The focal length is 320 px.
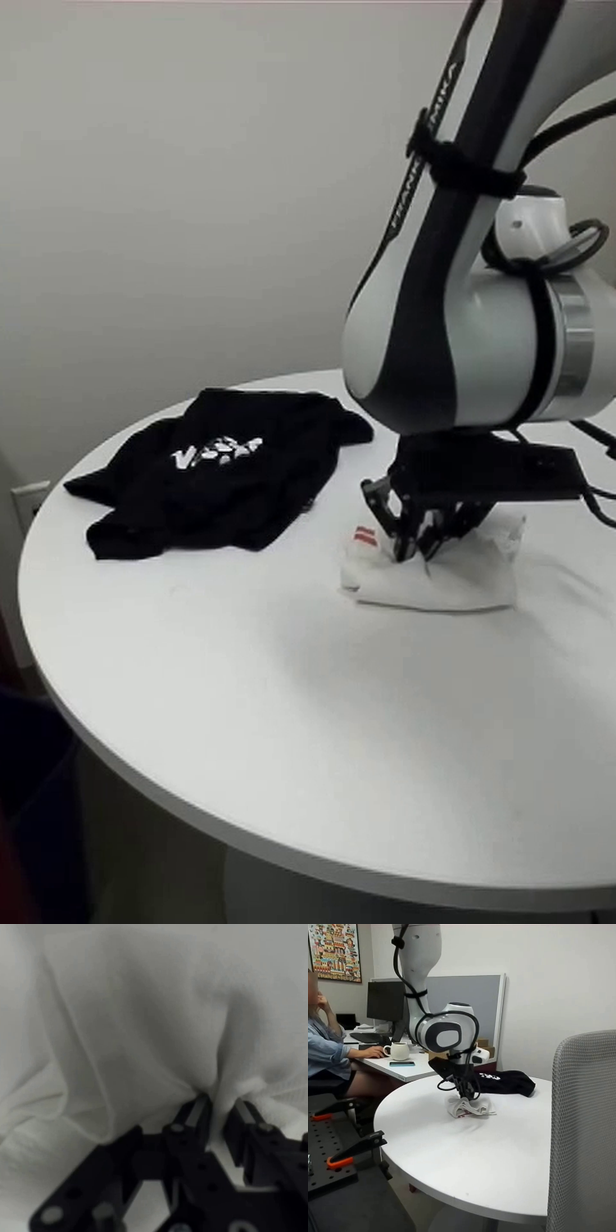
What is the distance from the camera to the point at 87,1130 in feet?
0.505

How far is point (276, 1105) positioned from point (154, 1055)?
0.064m

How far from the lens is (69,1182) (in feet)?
0.319

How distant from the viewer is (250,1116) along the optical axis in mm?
135

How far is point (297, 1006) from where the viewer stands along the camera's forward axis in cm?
14.2

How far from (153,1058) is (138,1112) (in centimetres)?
2.7

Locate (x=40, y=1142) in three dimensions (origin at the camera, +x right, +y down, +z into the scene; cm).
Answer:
(-5.5, 3.1, 15.6)

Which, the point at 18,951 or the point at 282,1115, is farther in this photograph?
the point at 282,1115

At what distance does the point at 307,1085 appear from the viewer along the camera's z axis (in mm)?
152

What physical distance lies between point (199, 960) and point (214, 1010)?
22mm

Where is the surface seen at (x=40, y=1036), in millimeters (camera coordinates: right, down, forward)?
(-51, -19, 145)

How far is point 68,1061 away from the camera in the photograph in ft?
0.481

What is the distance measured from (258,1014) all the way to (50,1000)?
90 mm

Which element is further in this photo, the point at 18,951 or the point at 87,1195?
the point at 18,951

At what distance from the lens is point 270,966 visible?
13.7cm

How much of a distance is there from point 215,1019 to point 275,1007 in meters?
0.026

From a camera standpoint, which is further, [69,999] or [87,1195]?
[69,999]

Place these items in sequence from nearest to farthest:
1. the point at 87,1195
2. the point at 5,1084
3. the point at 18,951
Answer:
the point at 87,1195 → the point at 18,951 → the point at 5,1084

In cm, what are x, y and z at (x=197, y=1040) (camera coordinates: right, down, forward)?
(1.9, -1.7, 14.3)

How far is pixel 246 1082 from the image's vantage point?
5.78 inches

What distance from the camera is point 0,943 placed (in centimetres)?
12.5

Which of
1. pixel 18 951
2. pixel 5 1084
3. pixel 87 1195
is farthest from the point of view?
pixel 5 1084

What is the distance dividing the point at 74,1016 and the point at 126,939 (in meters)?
0.039
